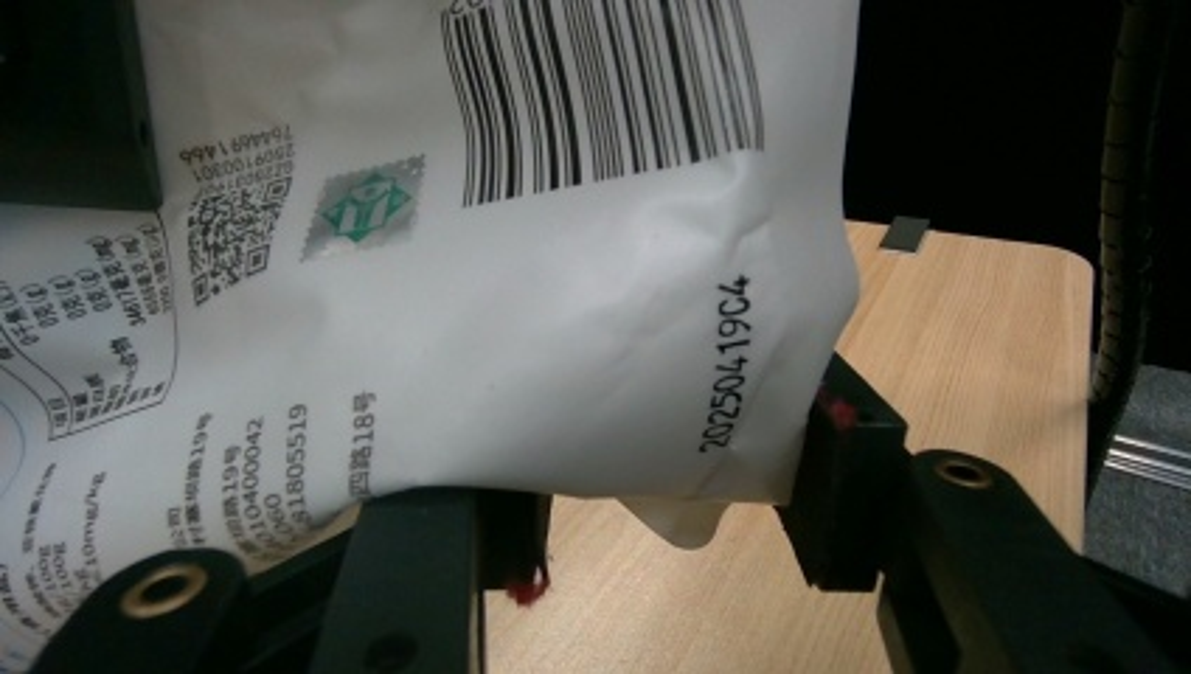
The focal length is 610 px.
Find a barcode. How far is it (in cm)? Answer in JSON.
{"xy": [605, 85], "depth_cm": 6.4}
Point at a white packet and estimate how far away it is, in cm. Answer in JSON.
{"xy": [484, 273], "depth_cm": 6.6}
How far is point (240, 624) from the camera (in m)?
0.06
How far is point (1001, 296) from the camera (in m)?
0.30
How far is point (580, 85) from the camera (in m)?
0.07
